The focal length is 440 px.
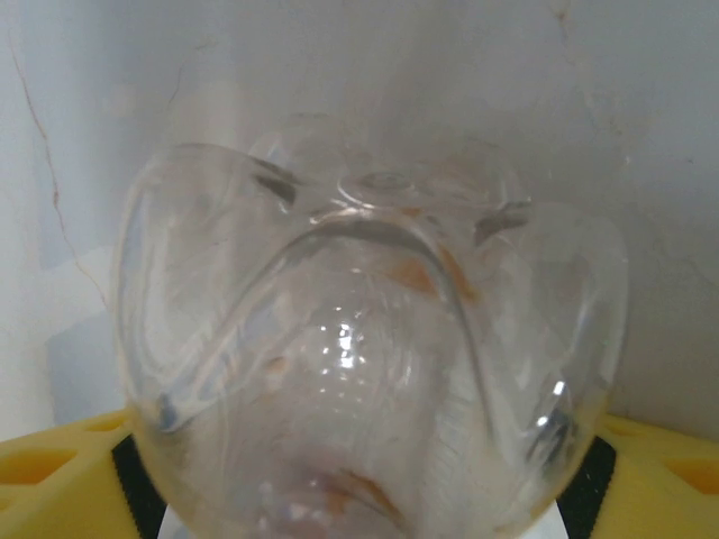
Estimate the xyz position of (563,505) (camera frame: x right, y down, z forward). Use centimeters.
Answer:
(4.2, 4.8, 8.8)

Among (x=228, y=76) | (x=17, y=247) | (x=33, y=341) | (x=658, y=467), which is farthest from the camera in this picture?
(x=33, y=341)

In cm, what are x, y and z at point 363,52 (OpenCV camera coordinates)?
(0.1, -3.9, 7.8)

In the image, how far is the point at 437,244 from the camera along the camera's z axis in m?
0.08

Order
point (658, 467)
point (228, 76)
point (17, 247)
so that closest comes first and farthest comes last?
point (658, 467), point (228, 76), point (17, 247)

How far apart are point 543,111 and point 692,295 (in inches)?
1.46

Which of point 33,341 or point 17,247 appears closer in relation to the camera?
point 17,247

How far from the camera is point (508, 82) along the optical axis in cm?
6.9

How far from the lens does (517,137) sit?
0.07 meters

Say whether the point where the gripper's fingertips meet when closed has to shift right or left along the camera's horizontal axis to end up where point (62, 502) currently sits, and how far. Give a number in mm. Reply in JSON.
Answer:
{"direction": "left", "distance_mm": 42}

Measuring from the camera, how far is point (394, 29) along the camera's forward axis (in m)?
0.07

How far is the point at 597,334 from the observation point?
0.241 ft

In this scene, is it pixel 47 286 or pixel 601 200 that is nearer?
pixel 601 200

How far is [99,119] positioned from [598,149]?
0.12 meters

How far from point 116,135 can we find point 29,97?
39 millimetres

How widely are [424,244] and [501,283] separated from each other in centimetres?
1.5

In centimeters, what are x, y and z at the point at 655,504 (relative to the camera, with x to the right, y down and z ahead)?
(4.2, 3.3, 6.2)

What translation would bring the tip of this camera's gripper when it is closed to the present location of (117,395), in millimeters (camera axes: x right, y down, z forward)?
(-109, 23, 102)

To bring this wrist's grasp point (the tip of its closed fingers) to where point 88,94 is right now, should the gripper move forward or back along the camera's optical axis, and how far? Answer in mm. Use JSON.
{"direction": "forward", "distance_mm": 26}

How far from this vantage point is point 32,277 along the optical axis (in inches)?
7.45

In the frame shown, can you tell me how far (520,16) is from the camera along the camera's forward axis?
0.06 meters

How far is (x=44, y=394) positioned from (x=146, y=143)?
0.21 m

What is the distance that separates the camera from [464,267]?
0.07 m

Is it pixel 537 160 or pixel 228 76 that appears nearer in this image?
pixel 537 160

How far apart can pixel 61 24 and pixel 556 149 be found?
12.6cm

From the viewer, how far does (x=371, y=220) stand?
0.08 m

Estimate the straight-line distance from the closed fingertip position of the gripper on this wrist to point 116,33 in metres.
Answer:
0.11
